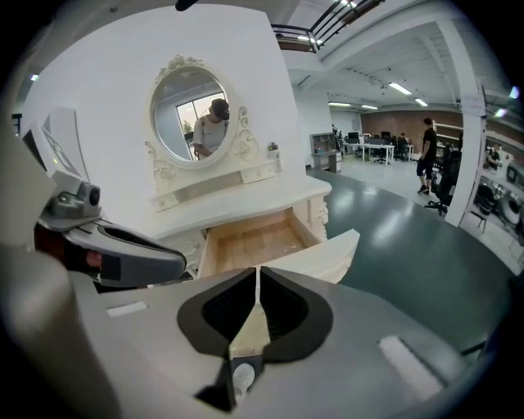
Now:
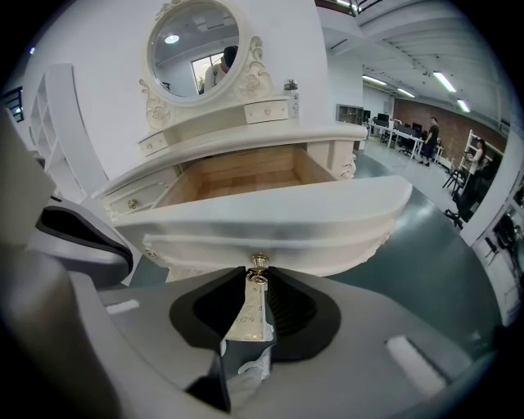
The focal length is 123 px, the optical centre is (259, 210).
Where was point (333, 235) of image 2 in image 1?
[310, 268]
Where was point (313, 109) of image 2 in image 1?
[292, 161]
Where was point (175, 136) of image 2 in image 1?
[184, 195]
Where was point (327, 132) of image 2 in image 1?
[304, 196]
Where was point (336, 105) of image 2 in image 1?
[309, 136]
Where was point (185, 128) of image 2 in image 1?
[192, 188]
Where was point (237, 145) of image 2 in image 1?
[248, 216]
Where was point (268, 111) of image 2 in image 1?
[259, 173]
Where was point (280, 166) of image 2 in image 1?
[275, 219]
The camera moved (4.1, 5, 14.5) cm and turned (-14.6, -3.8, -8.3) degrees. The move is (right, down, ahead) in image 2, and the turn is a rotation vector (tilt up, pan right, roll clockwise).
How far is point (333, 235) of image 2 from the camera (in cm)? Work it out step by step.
Same point in image 1: (310, 268)
Lens distortion: too large to triangulate
Estimated depth ≈ 10.5 cm
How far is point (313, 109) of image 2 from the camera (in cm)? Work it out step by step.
Same point in image 1: (292, 161)
Lens distortion: too large to triangulate
Estimated depth ≈ 48.6 cm
